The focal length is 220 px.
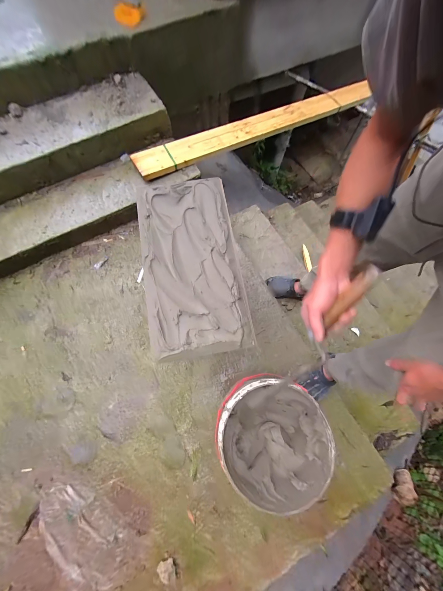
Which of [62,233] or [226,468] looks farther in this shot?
[62,233]

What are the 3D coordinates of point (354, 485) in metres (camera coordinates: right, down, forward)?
(0.532, 0.759, 0.880)

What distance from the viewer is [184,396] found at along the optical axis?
36.89 inches

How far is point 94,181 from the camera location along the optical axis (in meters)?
1.119

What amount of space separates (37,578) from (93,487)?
283 millimetres

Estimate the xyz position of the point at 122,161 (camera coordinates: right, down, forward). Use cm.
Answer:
(-51.3, -69.2, 113.8)

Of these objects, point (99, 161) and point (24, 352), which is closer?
point (24, 352)

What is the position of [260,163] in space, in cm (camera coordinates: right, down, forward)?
(42.1, -141.1, 235.4)

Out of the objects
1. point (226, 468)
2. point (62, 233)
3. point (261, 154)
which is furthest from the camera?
point (261, 154)

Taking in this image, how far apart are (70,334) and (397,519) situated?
1771 mm

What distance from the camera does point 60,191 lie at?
3.648 feet

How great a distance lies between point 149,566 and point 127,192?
59.47 inches

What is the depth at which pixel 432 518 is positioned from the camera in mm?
1016

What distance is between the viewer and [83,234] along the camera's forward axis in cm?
109.6

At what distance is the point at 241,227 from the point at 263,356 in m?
0.766

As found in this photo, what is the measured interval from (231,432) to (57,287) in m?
1.023

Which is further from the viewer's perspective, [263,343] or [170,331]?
[263,343]

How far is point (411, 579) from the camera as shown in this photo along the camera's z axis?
0.860 metres

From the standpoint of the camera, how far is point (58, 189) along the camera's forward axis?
1.116 m

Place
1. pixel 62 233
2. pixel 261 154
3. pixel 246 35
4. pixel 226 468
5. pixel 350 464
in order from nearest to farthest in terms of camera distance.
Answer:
pixel 226 468
pixel 350 464
pixel 62 233
pixel 246 35
pixel 261 154

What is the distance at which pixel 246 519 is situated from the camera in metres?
0.839

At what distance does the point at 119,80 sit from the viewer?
3.712 ft

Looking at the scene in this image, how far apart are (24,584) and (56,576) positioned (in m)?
0.103
